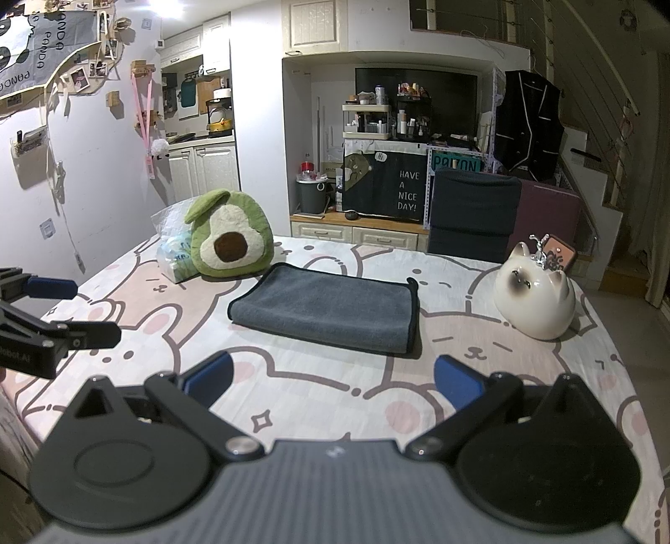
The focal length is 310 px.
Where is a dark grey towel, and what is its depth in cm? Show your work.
Pixel: (296, 303)
Edges: (240, 297), (417, 318)
Apparent size = √((417 − 240)² + (318 − 297)²) = 178 px
Real size ≈ 30.4 cm
Depth = focal length × real size / apparent size = 310 × 30.4 / 178 = 52.9 cm
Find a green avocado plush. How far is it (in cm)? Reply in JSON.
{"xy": [231, 242], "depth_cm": 60.0}
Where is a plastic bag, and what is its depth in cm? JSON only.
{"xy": [173, 254], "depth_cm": 59.7}
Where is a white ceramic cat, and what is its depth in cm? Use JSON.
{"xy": [536, 299], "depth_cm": 42.5}
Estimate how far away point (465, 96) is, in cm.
191.4
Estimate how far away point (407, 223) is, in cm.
224.4
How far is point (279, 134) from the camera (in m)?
2.08
